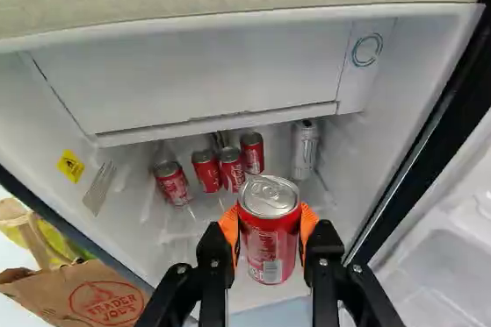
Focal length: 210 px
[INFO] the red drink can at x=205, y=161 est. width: 4.9 centimeters.
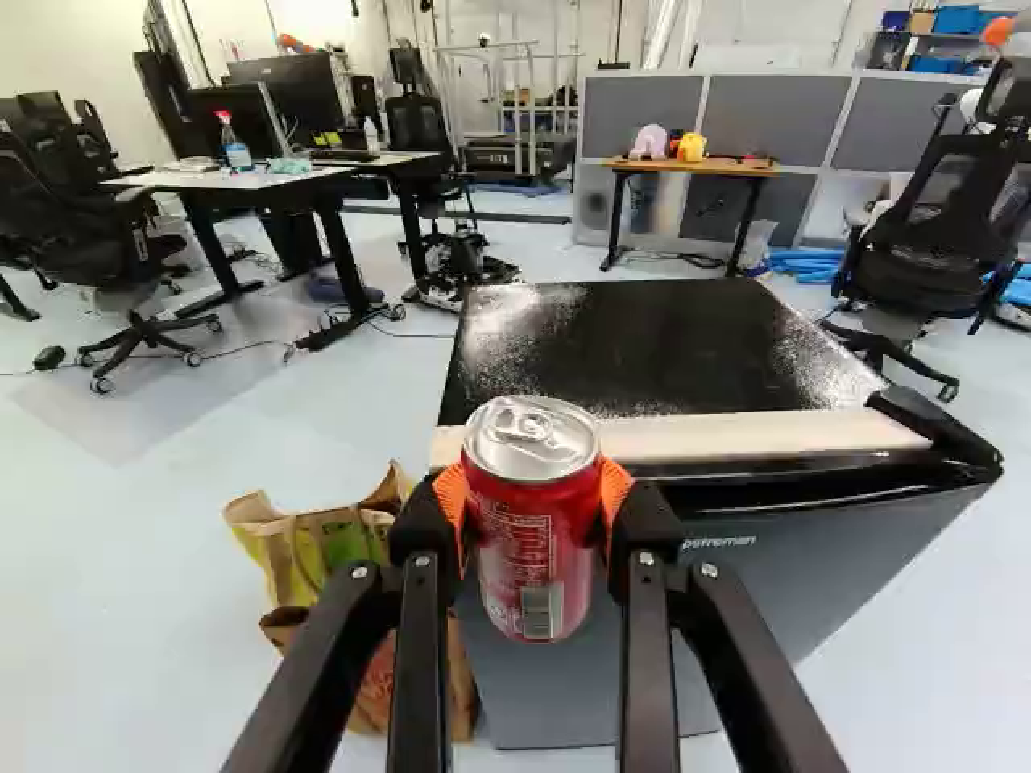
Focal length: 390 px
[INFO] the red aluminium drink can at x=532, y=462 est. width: 4.7 centimeters.
